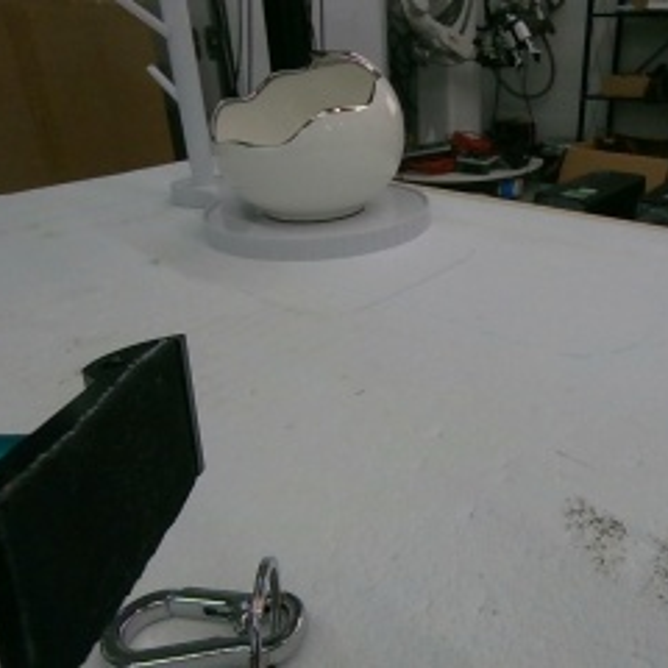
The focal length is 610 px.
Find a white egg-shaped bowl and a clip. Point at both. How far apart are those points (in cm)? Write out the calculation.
White egg-shaped bowl: at (307, 137), depth: about 36.8 cm
Clip: at (263, 613), depth: about 15.0 cm
Offset in the image plane: about 19.1 cm
Depth offset = 36.8 - 15.0 = 21.8 cm
Distance = sqrt(offset in the image plane^2 + depth offset^2) = sqrt(19.1^2 + 21.8^2) = 29.0 cm
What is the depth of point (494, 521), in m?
0.182
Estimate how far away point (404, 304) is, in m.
0.325
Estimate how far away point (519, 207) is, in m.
0.481
